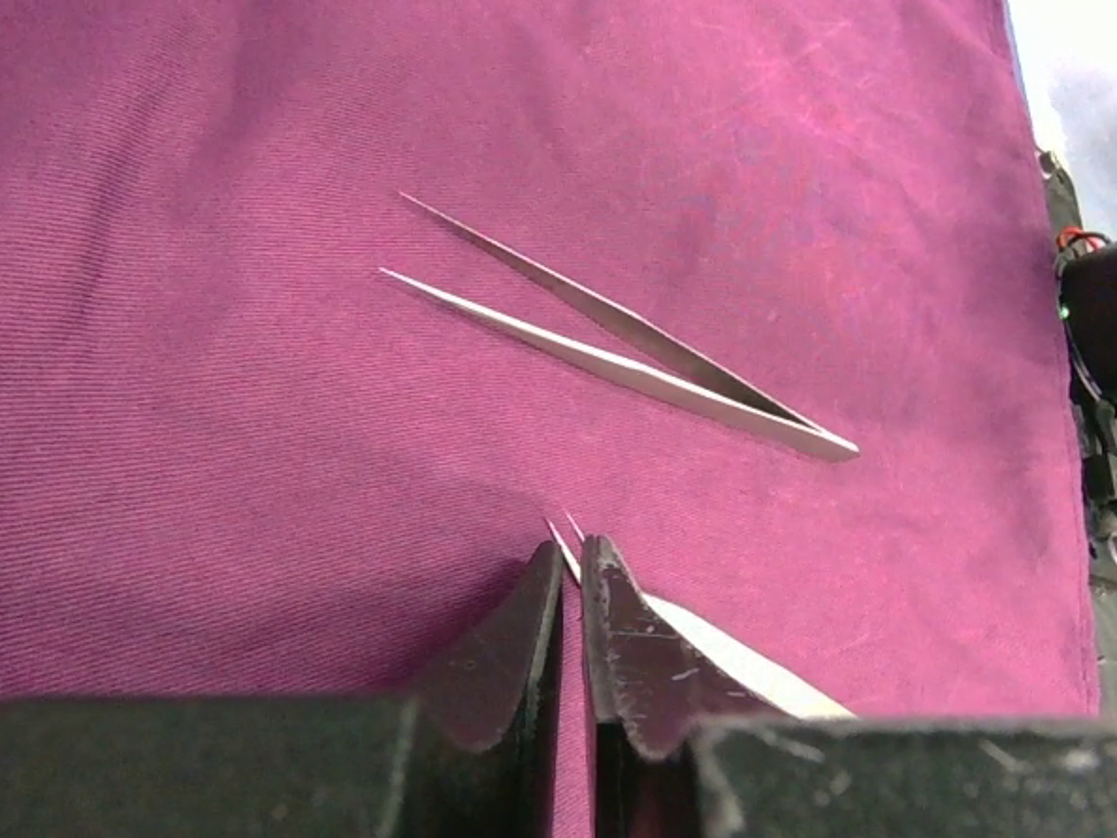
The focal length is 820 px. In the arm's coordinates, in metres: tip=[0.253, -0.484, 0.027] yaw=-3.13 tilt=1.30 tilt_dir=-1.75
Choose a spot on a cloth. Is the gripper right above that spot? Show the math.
Cloth: pixel (162, 466)
Going straight down, the gripper lands at: (557, 563)
Gap right in the picture: about -0.070 m
Gap up in the picture: about 0.004 m
Picture right, in the arm's axes = (cos(yaw), sin(yaw)) = (cos(-3.13), sin(-3.13)) = (-1.000, -0.012)
Picture up, in the arm's axes = (-sin(yaw), cos(yaw)) = (0.012, -1.000)
Move = gap right * picture right + gap up * picture up = -0.070 * (-1.000, -0.012) + 0.004 * (0.012, -1.000) = (0.070, -0.003) m
Target = tip + move = (0.253, -0.484) + (0.070, -0.003) = (0.323, -0.487) m
Length of the move = sqrt(0.070^2 + (-0.003)^2) = 0.070 m
Lined up (within 0.02 m)? 0.070 >= 0.02, so no
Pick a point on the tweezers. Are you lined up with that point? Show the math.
Tweezers: pixel (711, 394)
Going straight down, the gripper lands at: (557, 563)
Gap right in the picture: about 0.040 m
Gap up in the picture: about 0.045 m
Picture right, in the arm's axes = (cos(yaw), sin(yaw)) = (cos(-3.13), sin(-3.13)) = (-1.000, -0.012)
Picture up, in the arm's axes = (-sin(yaw), cos(yaw)) = (0.012, -1.000)
Move = gap right * picture right + gap up * picture up = 0.040 * (-1.000, -0.012) + 0.045 * (0.012, -1.000) = (-0.039, -0.045) m
Target = tip + move = (0.253, -0.484) + (-0.039, -0.045) = (0.214, -0.529) m
Length of the move = sqrt((-0.039)^2 + (-0.045)^2) = 0.060 m
Lined up (within 0.02 m)? 0.060 >= 0.02, so no
